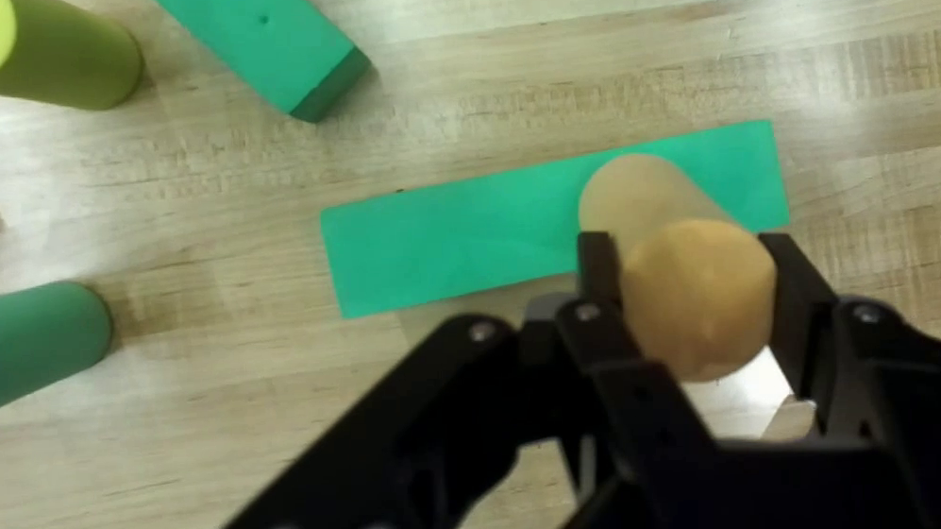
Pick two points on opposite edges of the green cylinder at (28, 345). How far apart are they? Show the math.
Actual span ≈ 3.6 cm
Edge pixels: (15, 293), (39, 388)
Span in the image = √((39 − 15)² + (388 − 293)²) = 98 px
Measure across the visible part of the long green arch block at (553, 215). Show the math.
Actual span ≈ 3.6 cm
Edge pixels: (543, 164), (565, 272)
Span in the image = √((565 − 543)² + (272 − 164)²) = 110 px
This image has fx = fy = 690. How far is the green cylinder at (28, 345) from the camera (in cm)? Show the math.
Depth = focal length × actual span ÷ span in the image = 690 × 3.6 ÷ 98 = 25.3 cm
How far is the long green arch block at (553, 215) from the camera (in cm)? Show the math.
Depth = focal length × actual span ÷ span in the image = 690 × 3.6 ÷ 110 = 22.6 cm
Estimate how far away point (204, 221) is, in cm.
28.9
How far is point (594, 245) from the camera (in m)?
0.157
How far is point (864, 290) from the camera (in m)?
0.315
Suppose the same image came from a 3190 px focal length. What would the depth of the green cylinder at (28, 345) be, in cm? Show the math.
Depth = focal length × actual span ÷ span in the image = 3190 × 3.6 ÷ 98 = 117.2 cm
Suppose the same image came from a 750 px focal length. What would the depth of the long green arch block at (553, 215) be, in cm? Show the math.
Depth = focal length × actual span ÷ span in the image = 750 × 3.6 ÷ 110 = 24.5 cm
